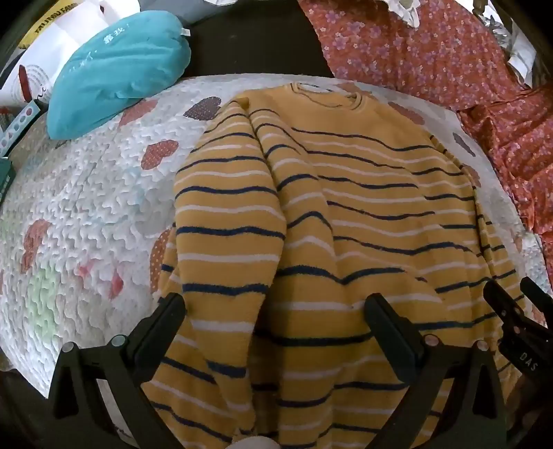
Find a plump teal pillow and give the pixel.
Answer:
(118, 69)

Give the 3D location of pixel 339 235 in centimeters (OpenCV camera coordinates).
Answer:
(5.3, 0.3, 17.1)

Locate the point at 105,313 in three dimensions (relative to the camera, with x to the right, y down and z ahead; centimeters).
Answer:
(-15.3, 7.3, 13.8)

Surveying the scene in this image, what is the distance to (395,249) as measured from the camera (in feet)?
0.551

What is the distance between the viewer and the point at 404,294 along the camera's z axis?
4.62 inches

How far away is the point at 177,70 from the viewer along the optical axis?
1.083 ft

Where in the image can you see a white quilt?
(86, 193)

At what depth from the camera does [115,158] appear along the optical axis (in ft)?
0.821

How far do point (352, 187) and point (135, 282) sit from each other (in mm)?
229

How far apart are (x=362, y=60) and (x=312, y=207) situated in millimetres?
500

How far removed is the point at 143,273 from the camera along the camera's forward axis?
163mm

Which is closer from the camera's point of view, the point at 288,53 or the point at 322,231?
the point at 322,231

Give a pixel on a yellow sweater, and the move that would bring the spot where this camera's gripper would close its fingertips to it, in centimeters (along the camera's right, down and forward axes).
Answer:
(363, 193), offset (9.1, -7.4, 7.2)

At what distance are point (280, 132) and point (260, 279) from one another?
0.530ft

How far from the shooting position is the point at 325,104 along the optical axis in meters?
0.294

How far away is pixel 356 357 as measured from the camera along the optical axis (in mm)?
108

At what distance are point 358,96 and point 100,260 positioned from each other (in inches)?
17.74

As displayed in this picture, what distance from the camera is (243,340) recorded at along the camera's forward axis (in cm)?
9.5

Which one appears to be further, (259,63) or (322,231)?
(259,63)
